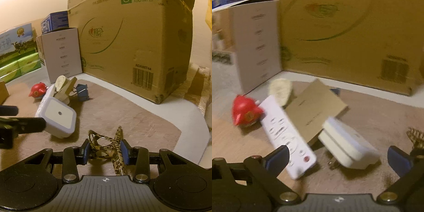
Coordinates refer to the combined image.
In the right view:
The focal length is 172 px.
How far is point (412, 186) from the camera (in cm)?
6.5
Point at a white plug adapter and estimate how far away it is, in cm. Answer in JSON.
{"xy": [348, 144], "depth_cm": 16.0}
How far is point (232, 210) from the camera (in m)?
0.044
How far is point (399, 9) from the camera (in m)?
0.254
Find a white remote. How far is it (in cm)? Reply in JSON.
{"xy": [288, 137], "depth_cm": 20.7}
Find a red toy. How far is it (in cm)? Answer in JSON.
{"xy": [244, 113], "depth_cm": 22.0}
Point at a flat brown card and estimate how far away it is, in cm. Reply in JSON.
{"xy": [316, 109], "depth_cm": 22.7}
